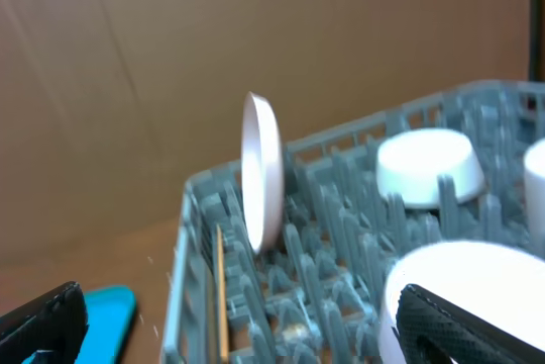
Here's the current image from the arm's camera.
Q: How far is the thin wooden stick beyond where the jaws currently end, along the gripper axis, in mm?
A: 146
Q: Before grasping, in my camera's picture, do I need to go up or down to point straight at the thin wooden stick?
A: down
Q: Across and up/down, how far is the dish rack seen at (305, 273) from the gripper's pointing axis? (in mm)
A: right 53 and down 110
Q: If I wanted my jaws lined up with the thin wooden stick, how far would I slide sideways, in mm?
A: left 16
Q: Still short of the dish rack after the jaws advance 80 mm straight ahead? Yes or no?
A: yes
